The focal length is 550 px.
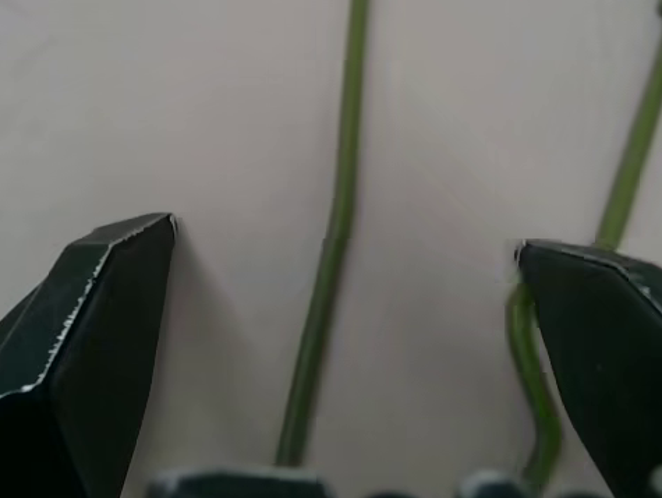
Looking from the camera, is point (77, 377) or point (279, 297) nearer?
point (77, 377)

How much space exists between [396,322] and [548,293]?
2.6cm

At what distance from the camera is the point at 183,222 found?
10.2 centimetres

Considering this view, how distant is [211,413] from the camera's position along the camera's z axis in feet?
0.305

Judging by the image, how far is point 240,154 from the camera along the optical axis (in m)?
0.106

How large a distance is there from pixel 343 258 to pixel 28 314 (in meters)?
0.056

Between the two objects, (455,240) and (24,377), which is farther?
(455,240)

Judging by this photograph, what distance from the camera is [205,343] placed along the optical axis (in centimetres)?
9.6

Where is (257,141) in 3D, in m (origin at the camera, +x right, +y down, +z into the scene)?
(-0.015, -0.021, 0.107)

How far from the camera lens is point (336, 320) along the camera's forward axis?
0.101 metres

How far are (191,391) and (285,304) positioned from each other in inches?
0.85

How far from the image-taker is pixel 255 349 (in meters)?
0.097

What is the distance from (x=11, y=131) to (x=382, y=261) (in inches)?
3.03

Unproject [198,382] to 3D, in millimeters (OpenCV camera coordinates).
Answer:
(-22, 23, 94)

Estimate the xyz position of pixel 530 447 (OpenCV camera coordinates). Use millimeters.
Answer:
(34, 34, 97)

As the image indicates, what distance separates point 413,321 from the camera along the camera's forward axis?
4.00 inches

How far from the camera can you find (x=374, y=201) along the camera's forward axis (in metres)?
0.107

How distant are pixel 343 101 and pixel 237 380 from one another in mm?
58

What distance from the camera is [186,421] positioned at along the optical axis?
3.62 inches

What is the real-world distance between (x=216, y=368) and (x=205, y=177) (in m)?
0.036

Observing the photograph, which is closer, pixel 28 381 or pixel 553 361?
pixel 28 381
